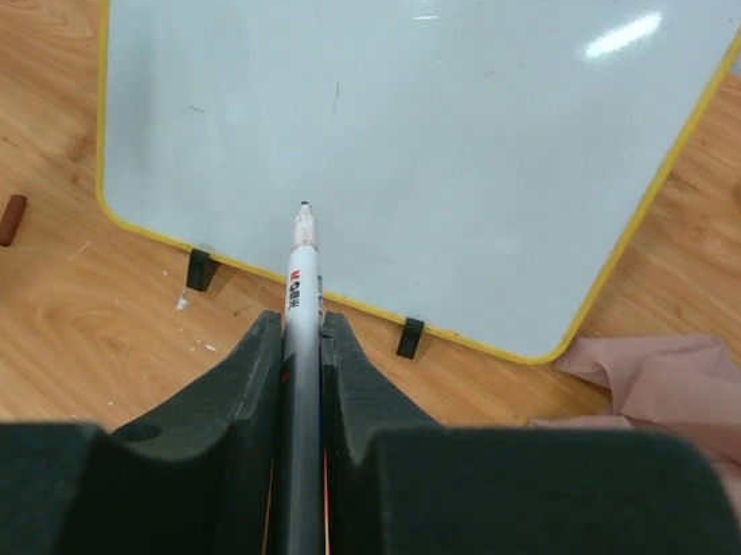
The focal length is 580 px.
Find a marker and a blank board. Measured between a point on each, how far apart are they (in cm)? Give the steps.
Marker: pixel (307, 532), depth ≈ 9.2 cm
Blank board: pixel (445, 82), depth ≈ 33.1 cm
Difference in the image plane ≈ 15.8 cm
Depth difference = 33.1 - 9.2 = 23.9 cm
Total distance = √(difference in the image plane² + depth difference²) = √(15.8² + 23.9²) = 28.7 cm
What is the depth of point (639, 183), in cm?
33.6
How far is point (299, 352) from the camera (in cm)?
12.7
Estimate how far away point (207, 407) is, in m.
0.09
